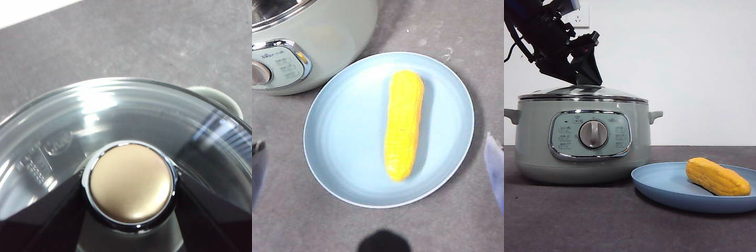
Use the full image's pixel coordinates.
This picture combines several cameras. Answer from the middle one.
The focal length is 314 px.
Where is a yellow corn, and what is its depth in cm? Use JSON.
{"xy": [404, 124], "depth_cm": 33.7}
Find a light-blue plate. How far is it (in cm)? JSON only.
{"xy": [339, 131], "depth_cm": 39.2}
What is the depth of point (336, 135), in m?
0.390
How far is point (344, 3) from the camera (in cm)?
37.5
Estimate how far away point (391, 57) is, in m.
0.421
